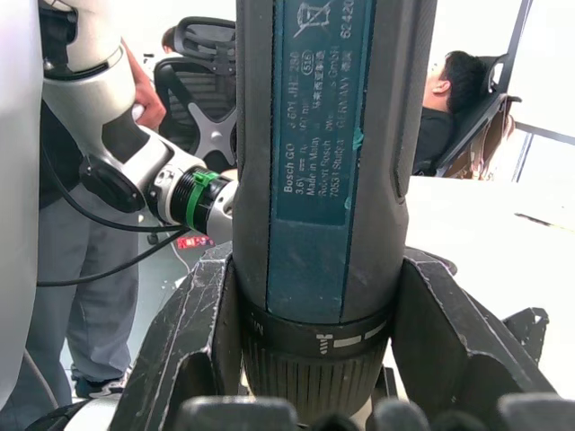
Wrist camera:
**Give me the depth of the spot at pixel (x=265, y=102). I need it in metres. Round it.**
The depth is 0.06 metres.

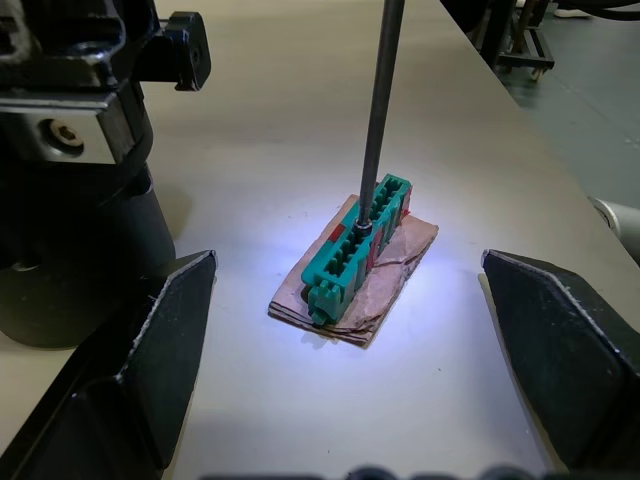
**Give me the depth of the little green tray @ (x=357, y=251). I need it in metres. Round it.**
The depth is 0.10 metres.

